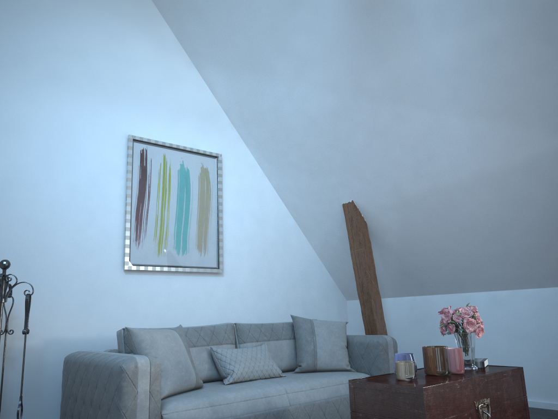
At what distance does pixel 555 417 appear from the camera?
3564mm

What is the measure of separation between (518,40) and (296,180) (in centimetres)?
246

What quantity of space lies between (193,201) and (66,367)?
1.82m

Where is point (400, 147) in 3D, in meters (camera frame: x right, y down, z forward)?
(1.01, -0.52, 4.03)

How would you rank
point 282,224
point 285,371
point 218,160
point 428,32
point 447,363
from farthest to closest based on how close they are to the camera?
point 282,224 > point 218,160 > point 285,371 > point 428,32 > point 447,363

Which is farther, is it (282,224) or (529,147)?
(282,224)

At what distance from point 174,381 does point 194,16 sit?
10.6 feet

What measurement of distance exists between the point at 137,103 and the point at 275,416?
292 cm

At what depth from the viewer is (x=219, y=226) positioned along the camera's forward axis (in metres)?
4.68

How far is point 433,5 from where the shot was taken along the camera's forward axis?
324cm

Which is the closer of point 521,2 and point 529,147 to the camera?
point 521,2

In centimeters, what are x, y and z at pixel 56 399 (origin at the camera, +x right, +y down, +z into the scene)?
(-163, 139, 354)

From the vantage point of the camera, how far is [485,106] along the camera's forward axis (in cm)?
342

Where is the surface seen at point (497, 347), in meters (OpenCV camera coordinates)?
(1.91, 1.21, 4.24)

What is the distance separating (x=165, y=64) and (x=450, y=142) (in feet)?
9.04

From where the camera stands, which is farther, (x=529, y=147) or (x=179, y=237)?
(x=179, y=237)

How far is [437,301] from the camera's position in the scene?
4741 mm

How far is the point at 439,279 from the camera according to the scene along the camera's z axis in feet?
15.1

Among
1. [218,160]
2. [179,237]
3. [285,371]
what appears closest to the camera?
[285,371]

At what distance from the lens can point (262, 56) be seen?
170 inches

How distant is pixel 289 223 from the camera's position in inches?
209

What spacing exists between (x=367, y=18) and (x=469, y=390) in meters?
2.61

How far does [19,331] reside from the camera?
137 inches
